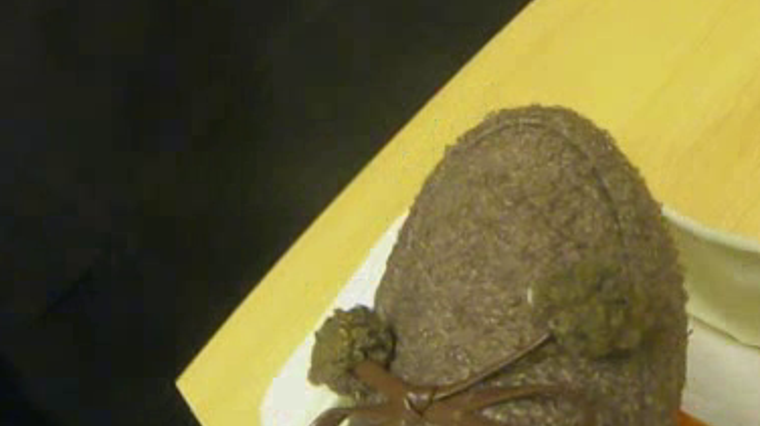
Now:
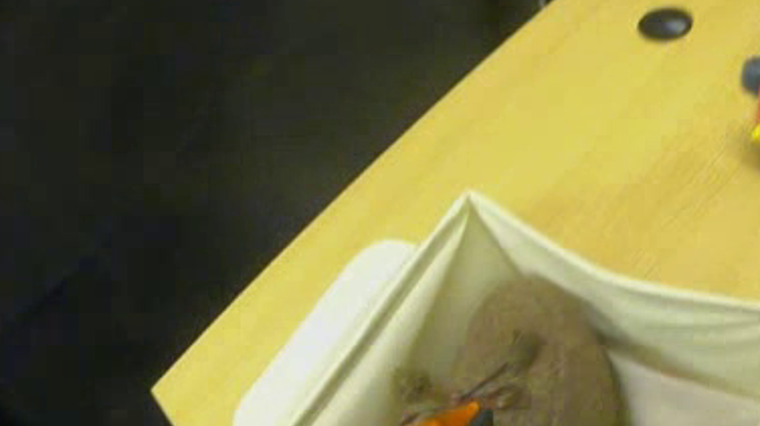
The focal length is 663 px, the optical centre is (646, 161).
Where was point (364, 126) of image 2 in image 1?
[403, 88]
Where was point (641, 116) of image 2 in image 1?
[712, 53]
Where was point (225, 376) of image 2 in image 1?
[257, 356]
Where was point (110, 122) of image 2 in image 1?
[129, 93]
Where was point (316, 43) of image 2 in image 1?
[348, 1]
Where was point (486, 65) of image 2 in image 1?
[534, 8]
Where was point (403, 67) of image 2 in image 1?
[442, 24]
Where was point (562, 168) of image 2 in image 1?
[629, 113]
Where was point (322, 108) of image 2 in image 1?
[357, 70]
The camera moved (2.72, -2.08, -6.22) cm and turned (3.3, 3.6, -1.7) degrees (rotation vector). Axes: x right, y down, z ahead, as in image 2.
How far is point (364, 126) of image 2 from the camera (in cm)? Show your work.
In image 1: (403, 88)
Lens distortion: too large to triangulate
Depth ≈ 100.9 cm
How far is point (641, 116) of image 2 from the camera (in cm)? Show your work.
In image 1: (712, 53)
Lens distortion: too large to triangulate
Depth ≈ 58.2 cm
